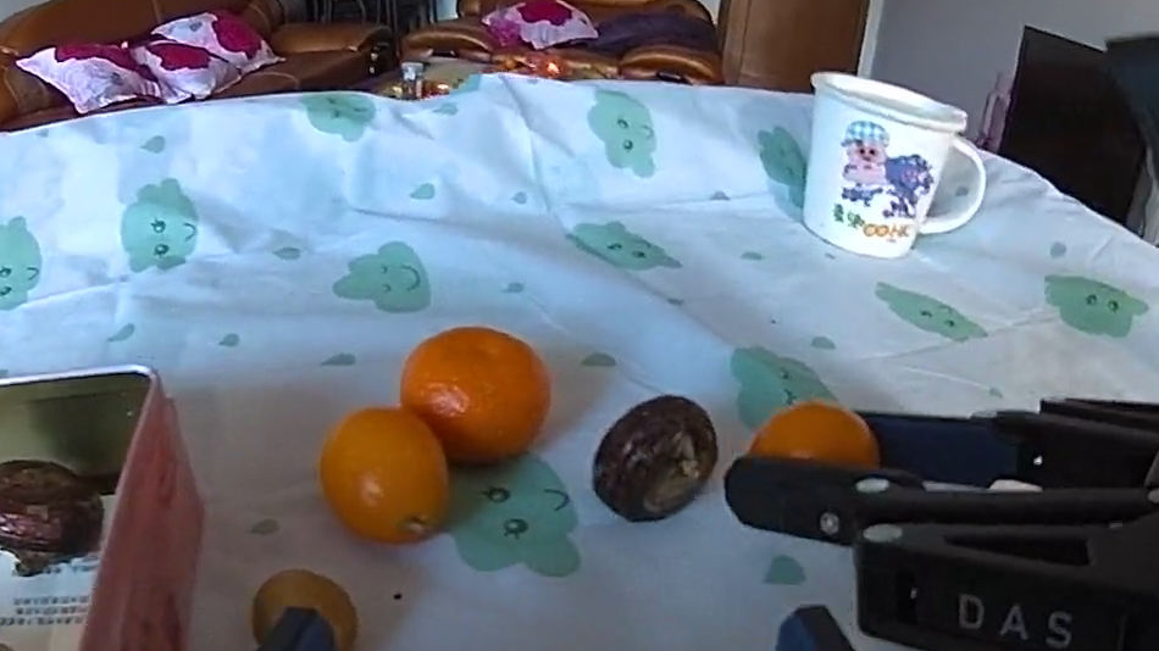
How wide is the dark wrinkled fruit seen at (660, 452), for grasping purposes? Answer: 39 millimeters
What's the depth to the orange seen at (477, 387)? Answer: 222 millimeters
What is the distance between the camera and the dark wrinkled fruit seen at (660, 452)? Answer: 202 millimeters
